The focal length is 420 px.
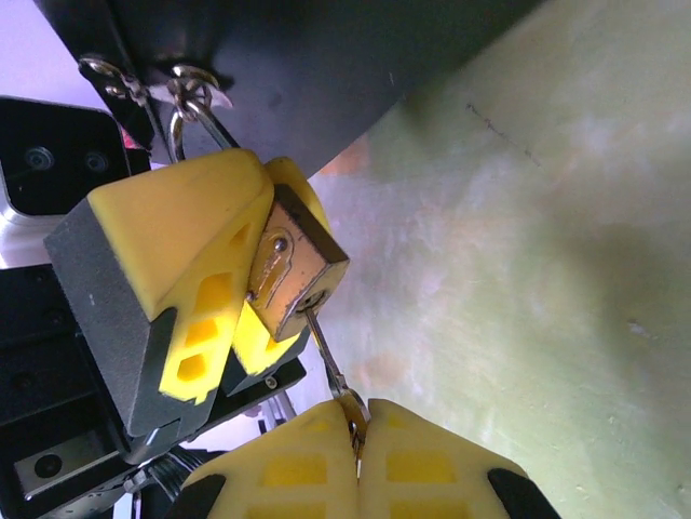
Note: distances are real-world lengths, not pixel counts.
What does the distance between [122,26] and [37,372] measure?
92mm

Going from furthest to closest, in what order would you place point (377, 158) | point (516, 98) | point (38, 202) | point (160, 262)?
point (377, 158), point (38, 202), point (516, 98), point (160, 262)

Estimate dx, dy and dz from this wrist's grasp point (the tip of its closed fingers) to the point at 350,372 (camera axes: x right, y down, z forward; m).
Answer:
(-0.001, 0.030, 0.157)

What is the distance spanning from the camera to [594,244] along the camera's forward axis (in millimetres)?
88

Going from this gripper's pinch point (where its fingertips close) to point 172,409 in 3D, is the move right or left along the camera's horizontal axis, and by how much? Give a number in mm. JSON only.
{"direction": "left", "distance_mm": 46}

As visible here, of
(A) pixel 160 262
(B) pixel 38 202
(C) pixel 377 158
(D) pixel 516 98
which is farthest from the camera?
(C) pixel 377 158

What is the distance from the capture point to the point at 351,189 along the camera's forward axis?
23.6cm

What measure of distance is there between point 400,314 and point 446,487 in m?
0.12

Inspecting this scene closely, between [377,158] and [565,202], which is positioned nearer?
[565,202]

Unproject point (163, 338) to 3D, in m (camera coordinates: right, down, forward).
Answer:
(-0.040, 0.017, 0.090)

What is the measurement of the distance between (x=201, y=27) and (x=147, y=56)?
0.02 meters

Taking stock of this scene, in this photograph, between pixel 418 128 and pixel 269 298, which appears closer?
pixel 269 298

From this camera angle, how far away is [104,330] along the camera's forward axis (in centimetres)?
9.8

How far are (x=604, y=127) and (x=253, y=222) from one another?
0.248 feet

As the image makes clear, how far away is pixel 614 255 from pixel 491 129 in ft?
0.17

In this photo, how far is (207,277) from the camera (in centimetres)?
9.1

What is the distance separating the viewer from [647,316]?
0.08 meters

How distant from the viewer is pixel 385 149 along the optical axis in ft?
0.62

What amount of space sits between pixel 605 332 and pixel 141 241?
98mm

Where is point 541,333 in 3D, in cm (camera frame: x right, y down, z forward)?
(4.7, 1.8, 10.3)

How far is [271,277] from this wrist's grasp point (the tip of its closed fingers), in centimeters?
3.8

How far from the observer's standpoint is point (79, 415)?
11.8cm

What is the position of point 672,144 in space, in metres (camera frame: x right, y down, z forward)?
(0.056, -0.020, 0.072)

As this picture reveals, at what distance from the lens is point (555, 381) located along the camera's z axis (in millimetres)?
99

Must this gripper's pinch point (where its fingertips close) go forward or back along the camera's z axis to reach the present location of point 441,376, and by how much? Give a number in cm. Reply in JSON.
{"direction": "forward", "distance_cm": 5.7}

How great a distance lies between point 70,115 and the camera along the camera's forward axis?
152 mm

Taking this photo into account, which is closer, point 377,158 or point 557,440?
point 557,440
